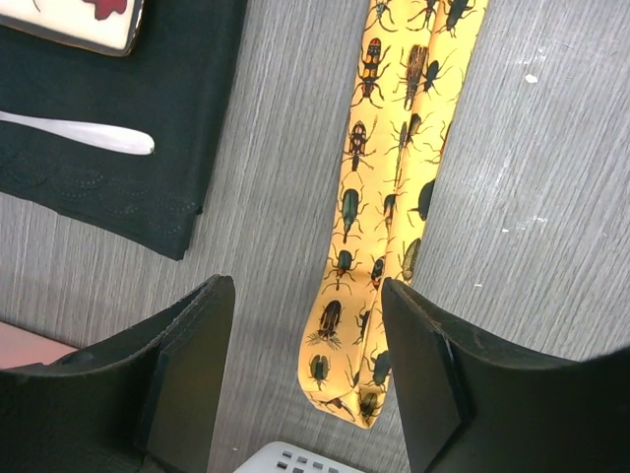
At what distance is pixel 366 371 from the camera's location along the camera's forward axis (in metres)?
0.21

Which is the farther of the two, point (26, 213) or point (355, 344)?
point (26, 213)

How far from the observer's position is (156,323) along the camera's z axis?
0.10 m

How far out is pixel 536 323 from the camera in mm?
220

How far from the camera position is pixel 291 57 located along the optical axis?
224mm

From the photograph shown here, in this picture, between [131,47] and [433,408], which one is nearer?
[433,408]

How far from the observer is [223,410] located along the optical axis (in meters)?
0.28

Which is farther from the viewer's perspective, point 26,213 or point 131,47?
point 26,213

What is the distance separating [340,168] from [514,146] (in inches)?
3.76

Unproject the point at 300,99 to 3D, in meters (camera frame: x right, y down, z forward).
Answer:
(-0.009, -0.082, 0.227)

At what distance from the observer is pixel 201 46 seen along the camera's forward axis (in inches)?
8.78

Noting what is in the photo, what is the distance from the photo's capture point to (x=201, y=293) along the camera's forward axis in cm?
12.1

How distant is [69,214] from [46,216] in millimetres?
30

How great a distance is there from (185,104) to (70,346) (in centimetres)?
20.7

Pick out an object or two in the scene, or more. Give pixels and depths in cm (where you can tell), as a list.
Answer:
- spoon (89, 133): 25.1 cm
- mat (148, 89): 23.6 cm
- tie (384, 177)

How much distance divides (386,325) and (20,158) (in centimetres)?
27.9

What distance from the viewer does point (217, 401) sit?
124 millimetres

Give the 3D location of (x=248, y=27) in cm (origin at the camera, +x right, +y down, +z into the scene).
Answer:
(-4.0, -12.5, 22.6)
